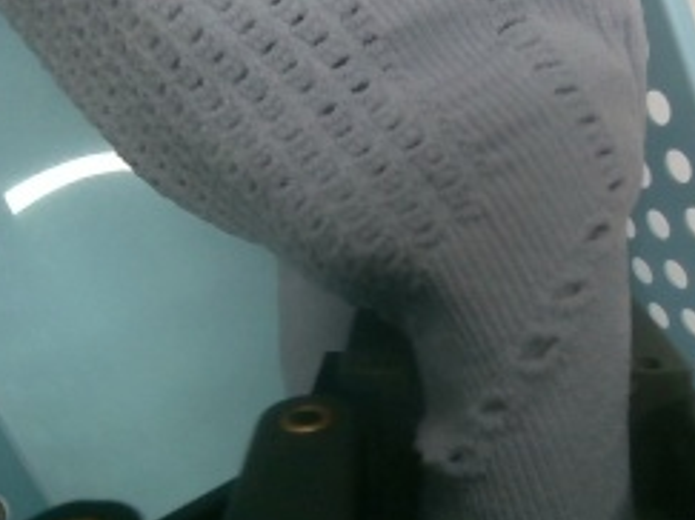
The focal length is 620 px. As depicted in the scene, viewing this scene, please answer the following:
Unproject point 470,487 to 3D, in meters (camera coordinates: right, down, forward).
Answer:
(0.015, 0.028, 0.073)

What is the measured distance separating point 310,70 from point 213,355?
0.14m

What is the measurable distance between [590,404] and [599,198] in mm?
25

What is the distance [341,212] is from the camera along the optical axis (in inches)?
3.02

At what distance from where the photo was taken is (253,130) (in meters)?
0.08

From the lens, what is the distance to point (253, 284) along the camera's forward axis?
0.20 meters

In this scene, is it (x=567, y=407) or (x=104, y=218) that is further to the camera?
(x=104, y=218)

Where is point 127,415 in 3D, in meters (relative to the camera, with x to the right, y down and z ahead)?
(-0.068, 0.049, 0.204)

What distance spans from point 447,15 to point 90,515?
68mm

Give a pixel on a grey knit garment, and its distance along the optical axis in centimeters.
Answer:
[453, 198], 7.4 centimeters

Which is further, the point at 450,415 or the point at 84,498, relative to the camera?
the point at 84,498

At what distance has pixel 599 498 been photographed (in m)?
0.07

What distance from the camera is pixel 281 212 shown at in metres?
0.08

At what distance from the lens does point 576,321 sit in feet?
0.24

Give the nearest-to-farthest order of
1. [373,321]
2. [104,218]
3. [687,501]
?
[687,501] < [373,321] < [104,218]

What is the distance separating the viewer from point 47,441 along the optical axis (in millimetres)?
202

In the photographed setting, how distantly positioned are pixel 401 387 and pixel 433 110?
34 mm

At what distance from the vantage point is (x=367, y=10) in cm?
7.7
